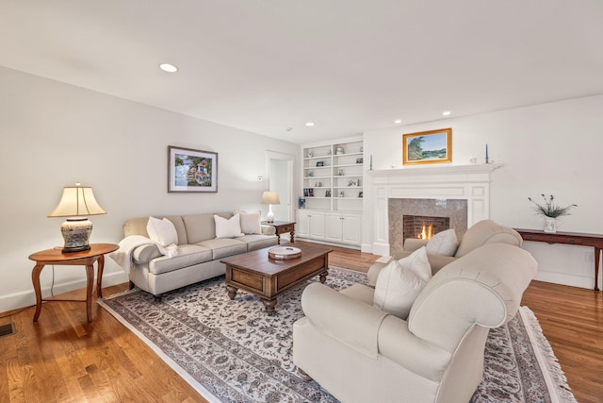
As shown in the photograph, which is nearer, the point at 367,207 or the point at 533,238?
the point at 533,238

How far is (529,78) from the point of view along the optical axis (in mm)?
2744

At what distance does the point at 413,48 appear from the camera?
217 centimetres

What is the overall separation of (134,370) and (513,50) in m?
4.00

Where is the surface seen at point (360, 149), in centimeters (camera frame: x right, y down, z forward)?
(137, -121, 576)

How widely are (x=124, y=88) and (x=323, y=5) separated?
2.68 meters

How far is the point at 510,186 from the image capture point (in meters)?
3.81

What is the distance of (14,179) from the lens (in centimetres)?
262

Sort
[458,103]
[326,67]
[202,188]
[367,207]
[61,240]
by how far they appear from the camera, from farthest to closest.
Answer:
[367,207] → [202,188] → [458,103] → [61,240] → [326,67]

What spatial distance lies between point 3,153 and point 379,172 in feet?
16.9

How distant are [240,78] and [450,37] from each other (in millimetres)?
2033

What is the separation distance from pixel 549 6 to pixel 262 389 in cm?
317

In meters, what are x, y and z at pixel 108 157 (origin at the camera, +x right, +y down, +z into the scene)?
(-2.54, -0.58, 3.26)

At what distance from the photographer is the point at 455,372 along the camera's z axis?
43.6 inches

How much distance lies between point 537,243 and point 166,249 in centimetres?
517

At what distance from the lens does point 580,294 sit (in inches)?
122

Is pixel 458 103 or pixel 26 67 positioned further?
pixel 458 103

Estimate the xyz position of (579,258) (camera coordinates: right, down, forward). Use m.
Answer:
(3.80, 0.77, 3.37)

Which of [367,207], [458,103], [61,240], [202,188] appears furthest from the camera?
[367,207]

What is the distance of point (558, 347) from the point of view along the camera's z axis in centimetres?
203

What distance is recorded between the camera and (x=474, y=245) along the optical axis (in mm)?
2201

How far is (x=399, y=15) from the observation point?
5.82 feet

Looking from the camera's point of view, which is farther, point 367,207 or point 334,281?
point 367,207
